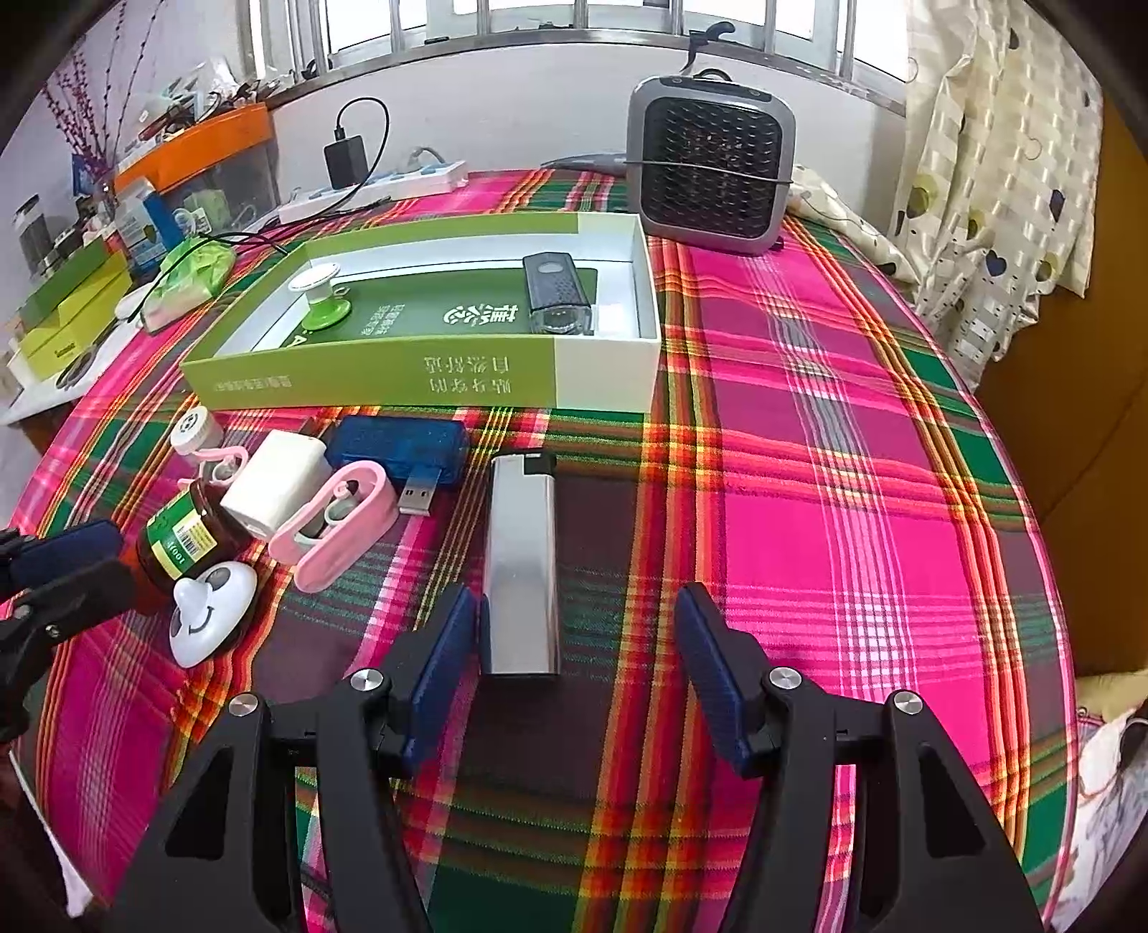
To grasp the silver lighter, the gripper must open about 0.8 inches.
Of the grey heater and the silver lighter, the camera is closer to the silver lighter.
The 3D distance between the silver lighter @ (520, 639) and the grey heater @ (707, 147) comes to 11.9 inches.
